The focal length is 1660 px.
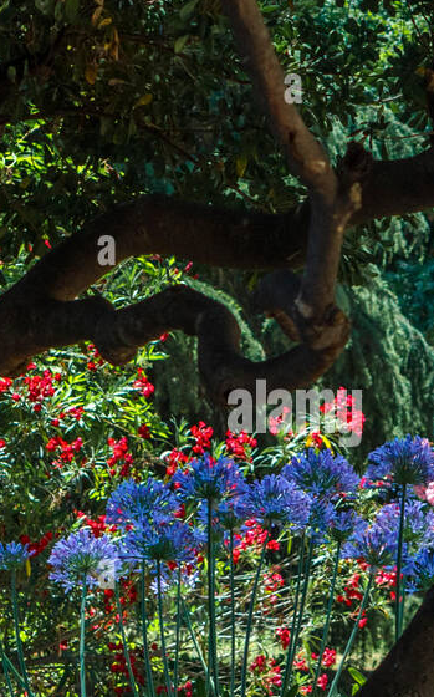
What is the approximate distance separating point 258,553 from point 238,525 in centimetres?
307

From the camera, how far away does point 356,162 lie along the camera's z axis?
3.26 m

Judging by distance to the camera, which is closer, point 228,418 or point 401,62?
point 228,418

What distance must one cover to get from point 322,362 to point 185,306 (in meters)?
0.58

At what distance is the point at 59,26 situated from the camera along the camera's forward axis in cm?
485

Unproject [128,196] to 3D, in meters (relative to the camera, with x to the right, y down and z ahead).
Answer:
(-0.30, -0.51, 5.66)

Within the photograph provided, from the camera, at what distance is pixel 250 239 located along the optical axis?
3.76 meters

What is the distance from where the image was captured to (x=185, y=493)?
5767 millimetres

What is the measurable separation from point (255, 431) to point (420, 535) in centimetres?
158

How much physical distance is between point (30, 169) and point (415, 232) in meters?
14.7

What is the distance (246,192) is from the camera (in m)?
7.33

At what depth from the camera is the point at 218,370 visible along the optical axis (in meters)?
3.15

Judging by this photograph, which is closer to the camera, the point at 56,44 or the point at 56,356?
the point at 56,44

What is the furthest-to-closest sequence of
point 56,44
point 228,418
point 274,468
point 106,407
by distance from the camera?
point 274,468 → point 106,407 → point 56,44 → point 228,418

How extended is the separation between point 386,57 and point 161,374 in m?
10.9

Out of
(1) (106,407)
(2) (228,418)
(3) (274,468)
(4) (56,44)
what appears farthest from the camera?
(3) (274,468)

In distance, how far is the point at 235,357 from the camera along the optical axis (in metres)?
3.18

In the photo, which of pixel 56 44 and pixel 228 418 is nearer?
pixel 228 418

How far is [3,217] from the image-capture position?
587 centimetres

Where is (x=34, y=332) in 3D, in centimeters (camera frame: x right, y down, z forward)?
(-43, -3, 391)

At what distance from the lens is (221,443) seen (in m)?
8.28

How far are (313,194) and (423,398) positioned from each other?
58.2 feet

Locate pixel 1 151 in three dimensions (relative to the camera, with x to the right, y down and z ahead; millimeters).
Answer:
(-869, -794, 6856)
